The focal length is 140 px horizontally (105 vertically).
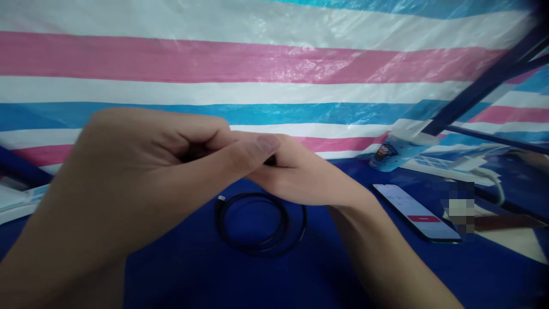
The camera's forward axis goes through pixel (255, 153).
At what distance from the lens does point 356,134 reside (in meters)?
0.414

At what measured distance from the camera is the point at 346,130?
0.399 meters

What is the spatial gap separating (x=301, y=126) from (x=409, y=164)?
0.397 metres

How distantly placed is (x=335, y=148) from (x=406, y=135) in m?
0.171

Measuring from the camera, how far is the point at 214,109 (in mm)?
329

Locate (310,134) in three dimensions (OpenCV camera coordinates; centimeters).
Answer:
(17.2, -7.9, 42.6)

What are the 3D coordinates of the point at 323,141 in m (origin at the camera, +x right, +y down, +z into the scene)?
(0.216, -0.052, 0.438)

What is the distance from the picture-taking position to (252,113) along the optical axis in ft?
1.156

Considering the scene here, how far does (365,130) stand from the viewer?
0.404 metres

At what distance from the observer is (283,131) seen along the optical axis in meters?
0.431

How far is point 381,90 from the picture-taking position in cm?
33.8

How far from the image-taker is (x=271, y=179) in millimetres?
84

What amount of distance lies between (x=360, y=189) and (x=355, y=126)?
375mm

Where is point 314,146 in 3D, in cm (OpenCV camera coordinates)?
(19.4, -3.0, 45.3)

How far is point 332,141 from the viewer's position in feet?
1.435

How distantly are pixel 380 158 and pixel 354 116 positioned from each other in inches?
7.66
